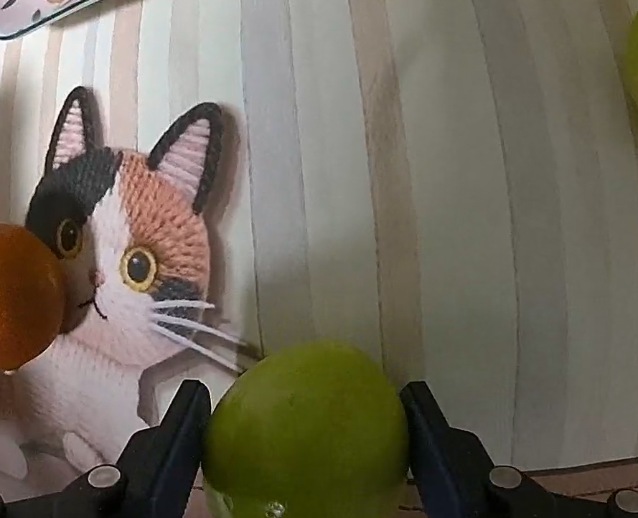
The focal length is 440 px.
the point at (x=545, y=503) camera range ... 6.3 cm
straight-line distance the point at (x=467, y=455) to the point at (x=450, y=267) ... 5.6 cm
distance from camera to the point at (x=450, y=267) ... 12.2 cm
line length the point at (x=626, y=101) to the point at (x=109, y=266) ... 18.5 cm
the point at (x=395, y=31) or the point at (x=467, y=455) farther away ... the point at (x=395, y=31)
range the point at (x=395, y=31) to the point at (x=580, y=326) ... 10.5 cm
